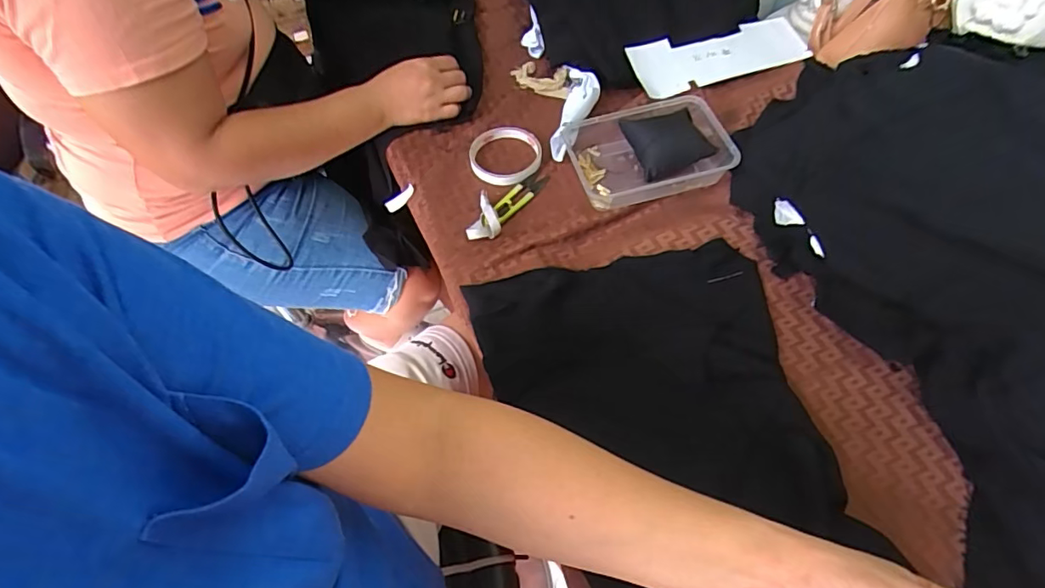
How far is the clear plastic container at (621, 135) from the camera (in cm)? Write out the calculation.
Opposite edges: (576, 174), (729, 136)
Physical size: about 18.0 cm
Size in the image = sqrt((729 - 576)^2 + (174 - 136)^2) = 158 px
Focal length: about 520 px
Distance = focal length * physical size / size in the image = 520 * 18.0 / 158 = 59.2 cm
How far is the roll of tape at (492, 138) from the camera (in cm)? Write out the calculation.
Opposite edges: (468, 156), (542, 156)
Physical size: about 8.8 cm
Size in the image = 542 - 468 = 74 px
Distance = focal length * physical size / size in the image = 520 * 8.8 / 74 = 61.8 cm
